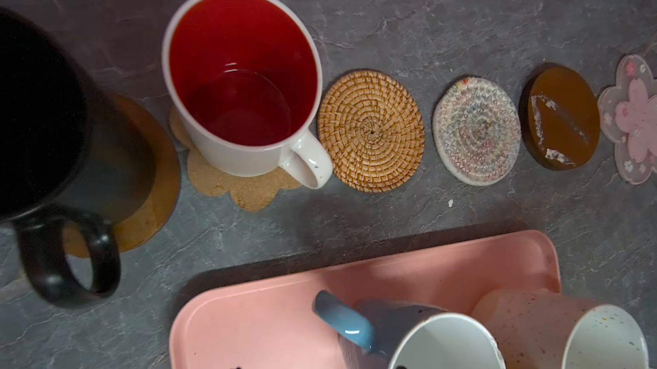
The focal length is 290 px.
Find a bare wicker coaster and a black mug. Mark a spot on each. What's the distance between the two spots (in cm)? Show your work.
Bare wicker coaster: at (368, 126), depth ≈ 26.5 cm
Black mug: at (29, 153), depth ≈ 19.2 cm
Offset in the image plane ≈ 24.3 cm
Depth offset = 26.5 − 19.2 = 7.3 cm
Total distance = √(offset in the image plane² + depth offset²) = √(24.3² + 7.3²) = 25.4 cm
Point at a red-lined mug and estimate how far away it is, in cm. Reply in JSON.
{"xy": [239, 54], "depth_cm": 20.8}
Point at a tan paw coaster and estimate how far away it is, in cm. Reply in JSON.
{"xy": [253, 192], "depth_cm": 23.4}
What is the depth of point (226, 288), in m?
0.22
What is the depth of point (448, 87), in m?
0.30
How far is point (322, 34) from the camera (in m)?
0.26
